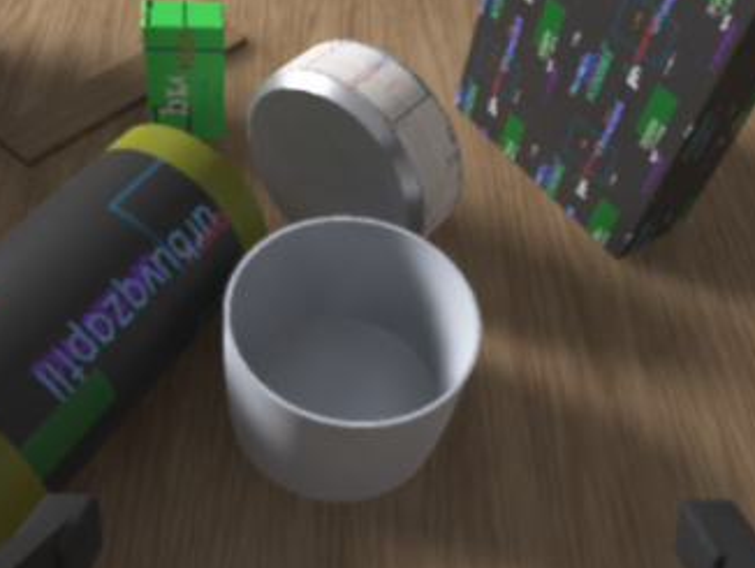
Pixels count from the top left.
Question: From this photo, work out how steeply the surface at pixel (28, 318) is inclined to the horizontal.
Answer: around 15°

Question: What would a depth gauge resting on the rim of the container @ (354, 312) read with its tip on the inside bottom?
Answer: around 5.4 centimeters

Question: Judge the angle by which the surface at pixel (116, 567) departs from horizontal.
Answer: around 0°

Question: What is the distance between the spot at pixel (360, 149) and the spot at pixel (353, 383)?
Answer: around 8.6 centimeters

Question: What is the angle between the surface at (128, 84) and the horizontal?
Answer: around 0°

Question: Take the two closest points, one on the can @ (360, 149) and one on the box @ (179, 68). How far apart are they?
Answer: around 3.0 centimeters

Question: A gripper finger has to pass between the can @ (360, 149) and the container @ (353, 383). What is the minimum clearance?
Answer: around 1.2 centimeters

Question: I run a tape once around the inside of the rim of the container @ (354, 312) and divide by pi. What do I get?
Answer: around 7.9 centimeters

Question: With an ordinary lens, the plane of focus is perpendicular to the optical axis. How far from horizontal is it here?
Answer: around 39°

